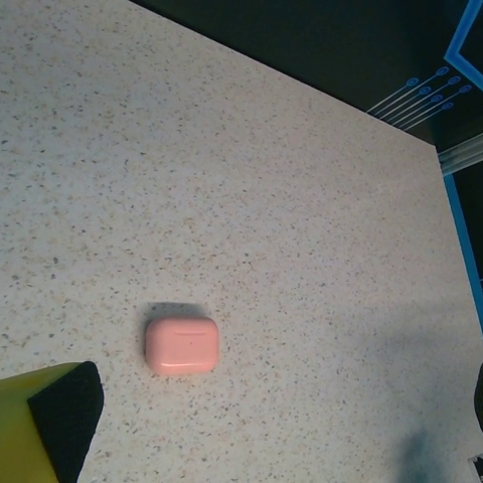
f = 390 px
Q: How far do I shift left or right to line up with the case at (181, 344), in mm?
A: 81 millimetres left
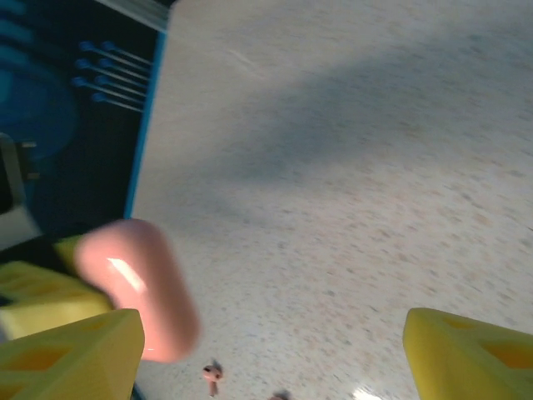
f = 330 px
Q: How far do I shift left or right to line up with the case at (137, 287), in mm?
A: 48 millimetres left
